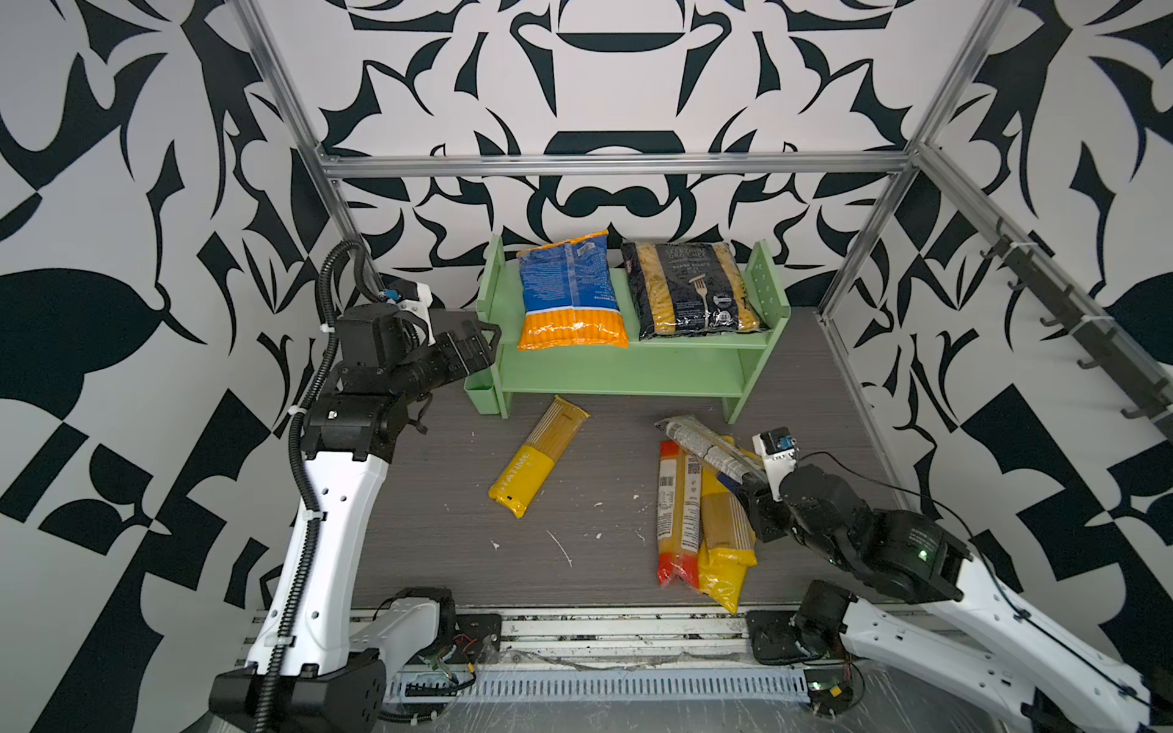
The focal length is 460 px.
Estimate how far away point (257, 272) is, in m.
0.791
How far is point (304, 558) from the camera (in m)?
0.389
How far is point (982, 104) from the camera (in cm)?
79.5
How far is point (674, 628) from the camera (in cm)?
76.4
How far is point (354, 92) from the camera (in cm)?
85.8
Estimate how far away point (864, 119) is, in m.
0.900
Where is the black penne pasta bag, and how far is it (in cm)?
(693, 288), 80.1 cm
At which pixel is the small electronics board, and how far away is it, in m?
(829, 691), 0.710 m
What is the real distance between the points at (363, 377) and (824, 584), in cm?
69.4
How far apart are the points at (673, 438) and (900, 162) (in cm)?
73.6
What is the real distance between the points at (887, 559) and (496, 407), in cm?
72.0
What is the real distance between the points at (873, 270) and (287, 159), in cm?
128.4
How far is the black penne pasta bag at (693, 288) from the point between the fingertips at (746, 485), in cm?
33.6
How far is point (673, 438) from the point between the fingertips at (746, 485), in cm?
16.5
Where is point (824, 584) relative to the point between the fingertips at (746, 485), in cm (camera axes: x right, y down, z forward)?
10.4, 13.7, -3.5
